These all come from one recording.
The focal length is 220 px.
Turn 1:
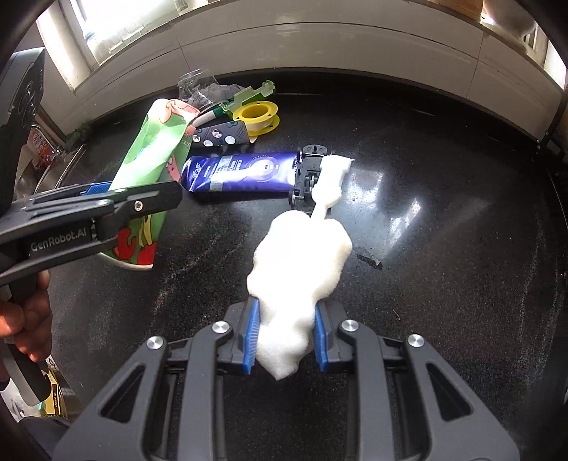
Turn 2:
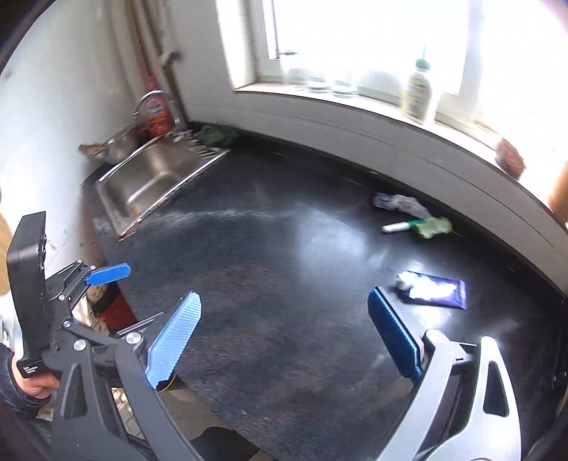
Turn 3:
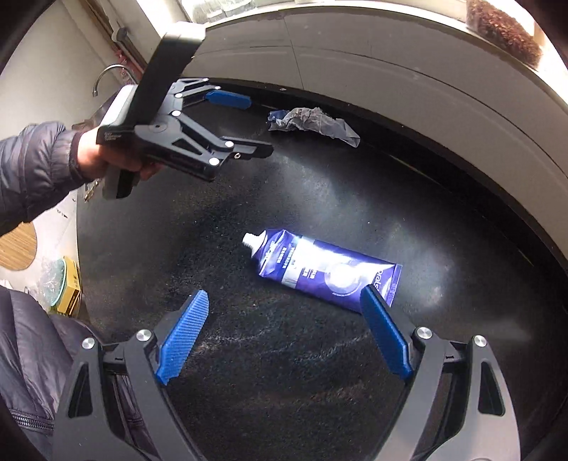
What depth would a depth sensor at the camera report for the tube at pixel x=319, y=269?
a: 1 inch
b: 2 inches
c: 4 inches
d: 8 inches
d
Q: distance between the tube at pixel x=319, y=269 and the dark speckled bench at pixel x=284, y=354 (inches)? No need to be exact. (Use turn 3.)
3 inches
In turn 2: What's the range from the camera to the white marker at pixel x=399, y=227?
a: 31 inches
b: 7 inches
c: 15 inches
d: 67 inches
c
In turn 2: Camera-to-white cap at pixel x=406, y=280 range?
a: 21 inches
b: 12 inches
b
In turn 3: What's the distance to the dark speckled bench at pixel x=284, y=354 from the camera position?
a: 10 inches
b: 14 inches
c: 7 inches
c
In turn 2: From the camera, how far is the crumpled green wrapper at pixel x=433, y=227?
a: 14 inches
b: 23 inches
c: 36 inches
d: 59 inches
a
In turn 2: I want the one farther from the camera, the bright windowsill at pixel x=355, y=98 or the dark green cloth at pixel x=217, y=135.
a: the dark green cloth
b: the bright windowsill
a
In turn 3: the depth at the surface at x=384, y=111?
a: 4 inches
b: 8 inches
b
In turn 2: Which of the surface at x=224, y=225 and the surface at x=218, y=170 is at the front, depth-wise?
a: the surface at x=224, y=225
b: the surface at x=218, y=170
a
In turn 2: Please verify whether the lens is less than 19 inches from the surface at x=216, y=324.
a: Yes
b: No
a
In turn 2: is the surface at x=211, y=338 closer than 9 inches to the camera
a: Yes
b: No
b
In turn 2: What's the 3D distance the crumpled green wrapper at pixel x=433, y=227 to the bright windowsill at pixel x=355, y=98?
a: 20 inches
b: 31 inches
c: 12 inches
c
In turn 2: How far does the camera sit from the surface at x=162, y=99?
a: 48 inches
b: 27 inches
b
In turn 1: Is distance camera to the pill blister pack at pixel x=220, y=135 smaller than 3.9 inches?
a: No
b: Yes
a
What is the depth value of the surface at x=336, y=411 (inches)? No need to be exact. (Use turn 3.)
6 inches
